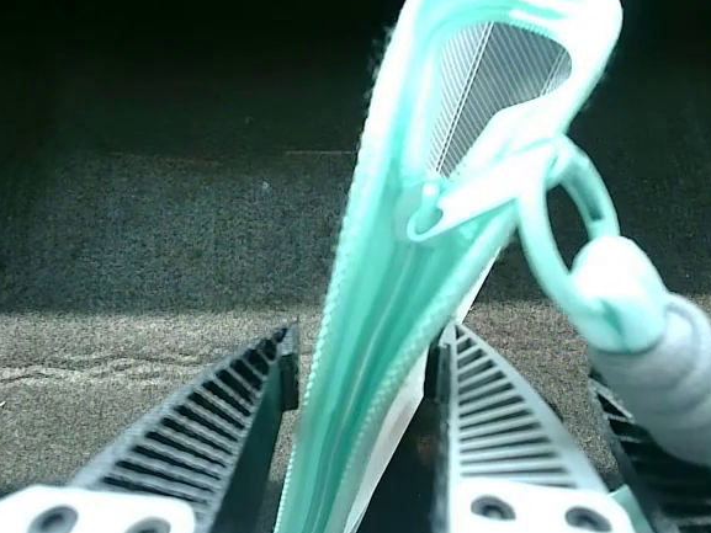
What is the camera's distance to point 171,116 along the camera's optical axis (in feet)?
0.976

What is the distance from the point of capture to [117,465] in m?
0.084

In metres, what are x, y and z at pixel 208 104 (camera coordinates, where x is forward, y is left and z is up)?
(0.303, 0.080, 0.089)

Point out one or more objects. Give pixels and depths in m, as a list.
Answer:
- pouch [376, 329]: 0.113 m
- zip slider [431, 213]: 0.106 m

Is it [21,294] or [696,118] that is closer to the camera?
[21,294]

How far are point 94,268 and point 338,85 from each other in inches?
6.48

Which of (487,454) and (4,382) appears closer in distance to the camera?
(487,454)

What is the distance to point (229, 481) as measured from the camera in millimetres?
85

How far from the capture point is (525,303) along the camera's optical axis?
0.303 metres

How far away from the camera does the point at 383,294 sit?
0.111 metres

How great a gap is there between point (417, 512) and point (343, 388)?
0.594 feet

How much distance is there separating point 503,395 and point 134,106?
10.45 inches

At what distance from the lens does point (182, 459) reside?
0.283 feet

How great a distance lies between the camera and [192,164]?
294mm

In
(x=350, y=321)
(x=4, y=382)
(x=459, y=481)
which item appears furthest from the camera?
(x=4, y=382)

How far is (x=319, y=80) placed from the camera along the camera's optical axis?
316mm

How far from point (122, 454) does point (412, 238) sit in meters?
0.061

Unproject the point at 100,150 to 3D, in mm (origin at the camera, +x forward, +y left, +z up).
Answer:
(287, 133, 60)
